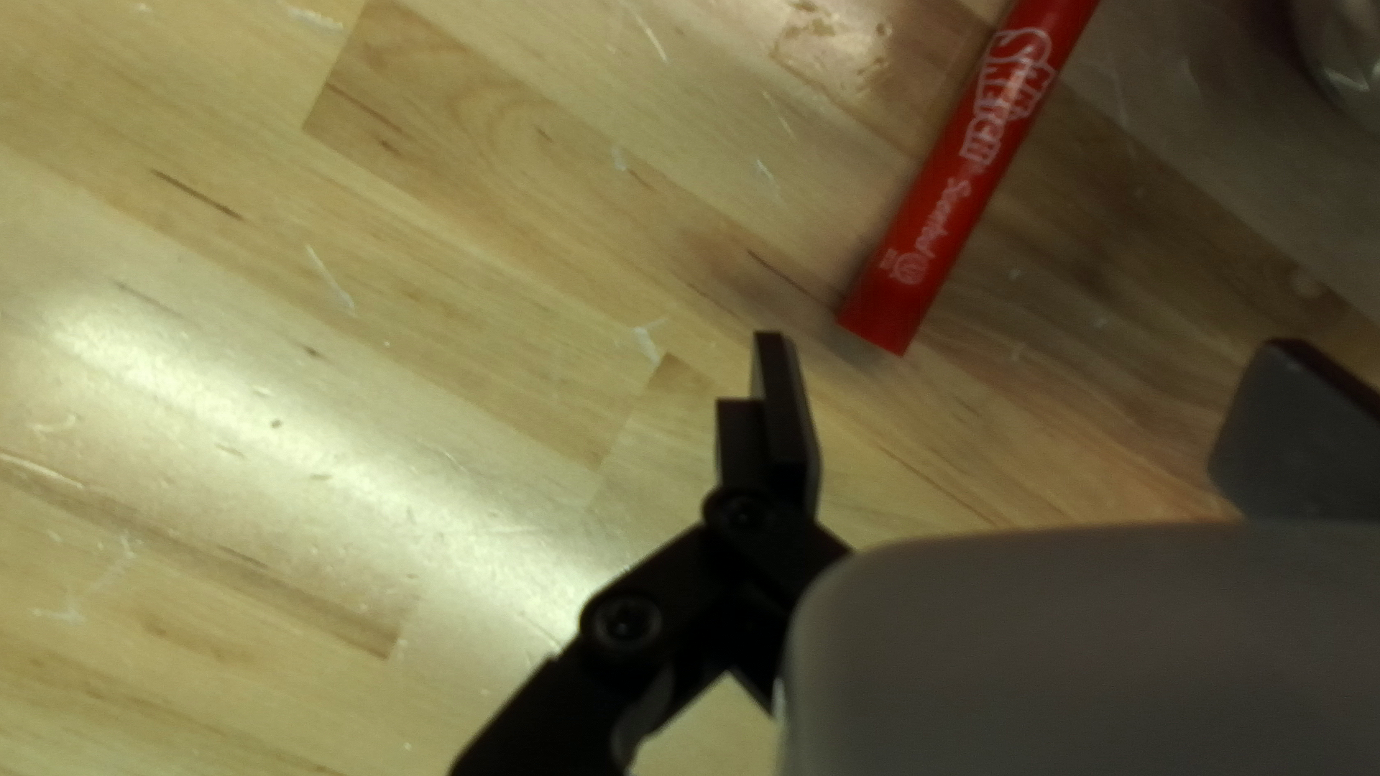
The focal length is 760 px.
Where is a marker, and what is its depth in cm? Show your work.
Position in the image: (967, 181)
Edges: (935, 144), (999, 180)
Apparent span = sqrt((999 - 935)^2 + (180 - 144)^2) = 73 px
Real span: about 1.7 cm
Depth = focal length * real span / apparent span = 760 * 1.7 / 73 = 17.7 cm
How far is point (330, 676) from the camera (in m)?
0.197
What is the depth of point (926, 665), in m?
0.067
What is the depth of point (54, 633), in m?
0.187
